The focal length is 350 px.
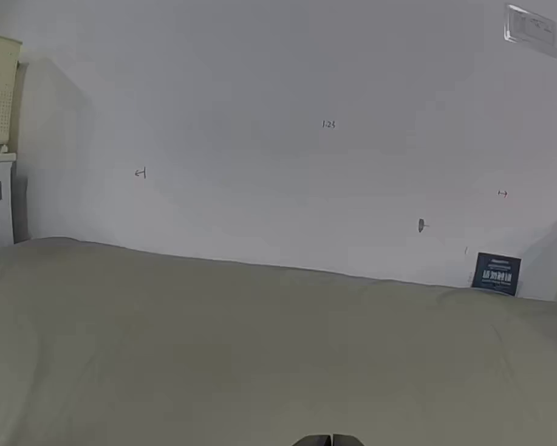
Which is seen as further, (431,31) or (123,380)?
(431,31)

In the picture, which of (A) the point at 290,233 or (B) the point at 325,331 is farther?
(A) the point at 290,233

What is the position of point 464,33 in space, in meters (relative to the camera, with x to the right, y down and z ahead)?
(0.583, -0.666, 0.947)

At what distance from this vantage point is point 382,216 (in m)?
1.065

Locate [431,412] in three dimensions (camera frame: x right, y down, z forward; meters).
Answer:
(0.194, 0.240, 0.364)

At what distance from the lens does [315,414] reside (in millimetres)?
365

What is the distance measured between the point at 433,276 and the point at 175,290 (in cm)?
80.8

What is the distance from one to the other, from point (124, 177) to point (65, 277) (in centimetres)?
50.1

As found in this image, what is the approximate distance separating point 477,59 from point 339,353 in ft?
3.409

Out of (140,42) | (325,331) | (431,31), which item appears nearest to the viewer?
(325,331)

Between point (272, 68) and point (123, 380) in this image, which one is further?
point (272, 68)

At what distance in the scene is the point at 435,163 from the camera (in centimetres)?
101.9

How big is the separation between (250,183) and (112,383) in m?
0.809

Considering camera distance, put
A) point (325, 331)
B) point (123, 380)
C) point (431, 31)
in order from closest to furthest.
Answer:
point (123, 380)
point (325, 331)
point (431, 31)

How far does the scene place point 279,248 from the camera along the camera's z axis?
1.127 meters

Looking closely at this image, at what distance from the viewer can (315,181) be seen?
1.086 metres

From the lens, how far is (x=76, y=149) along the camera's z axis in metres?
1.211

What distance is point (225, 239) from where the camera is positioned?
1153 mm

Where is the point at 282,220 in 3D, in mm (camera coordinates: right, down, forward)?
(11, -7, 1116)

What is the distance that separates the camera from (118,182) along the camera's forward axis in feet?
3.920

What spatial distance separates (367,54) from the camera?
1012mm

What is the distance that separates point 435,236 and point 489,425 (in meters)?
0.786

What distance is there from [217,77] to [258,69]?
0.138 metres
